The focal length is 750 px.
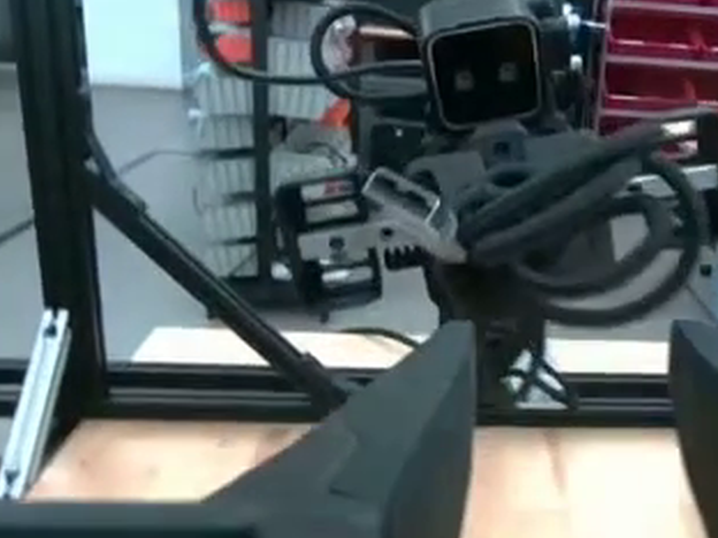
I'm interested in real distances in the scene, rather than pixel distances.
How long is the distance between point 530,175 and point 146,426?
0.533 metres

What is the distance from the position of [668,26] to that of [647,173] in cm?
426.8

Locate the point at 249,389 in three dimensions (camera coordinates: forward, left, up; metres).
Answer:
(0.737, 0.098, -0.113)

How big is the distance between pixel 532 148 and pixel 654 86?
4223 mm

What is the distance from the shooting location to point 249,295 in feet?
9.200

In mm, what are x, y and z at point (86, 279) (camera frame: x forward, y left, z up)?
(684, 227, -7)

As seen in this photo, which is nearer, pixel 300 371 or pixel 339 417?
pixel 339 417

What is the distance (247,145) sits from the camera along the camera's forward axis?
269.4cm

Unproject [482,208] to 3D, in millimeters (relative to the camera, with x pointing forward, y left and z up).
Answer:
(268, -46, 22)

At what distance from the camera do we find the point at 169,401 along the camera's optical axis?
2.370ft

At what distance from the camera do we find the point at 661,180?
0.927 ft

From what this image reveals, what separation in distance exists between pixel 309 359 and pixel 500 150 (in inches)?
17.28

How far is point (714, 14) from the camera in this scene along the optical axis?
387.9 cm

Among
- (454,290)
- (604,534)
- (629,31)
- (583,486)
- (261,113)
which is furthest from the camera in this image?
(629,31)

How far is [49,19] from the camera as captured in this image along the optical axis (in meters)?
0.613

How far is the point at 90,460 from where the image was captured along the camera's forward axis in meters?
0.669

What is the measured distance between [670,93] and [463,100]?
13.955 ft

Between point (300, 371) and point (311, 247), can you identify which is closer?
point (311, 247)

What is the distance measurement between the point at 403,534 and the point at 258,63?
260.9cm

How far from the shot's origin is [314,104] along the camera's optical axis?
262.3 cm

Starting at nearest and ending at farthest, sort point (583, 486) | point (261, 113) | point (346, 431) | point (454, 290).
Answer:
point (346, 431) → point (454, 290) → point (583, 486) → point (261, 113)

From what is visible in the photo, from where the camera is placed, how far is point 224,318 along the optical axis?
680 millimetres

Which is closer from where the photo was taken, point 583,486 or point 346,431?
point 346,431
